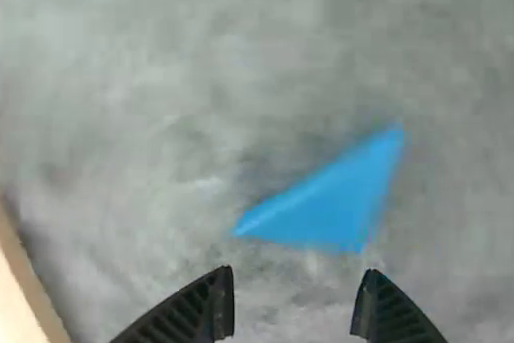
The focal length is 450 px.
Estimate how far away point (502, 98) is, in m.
0.114
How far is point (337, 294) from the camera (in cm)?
14.0
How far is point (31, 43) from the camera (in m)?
0.113
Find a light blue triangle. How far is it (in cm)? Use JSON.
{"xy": [329, 201], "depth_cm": 11.3}
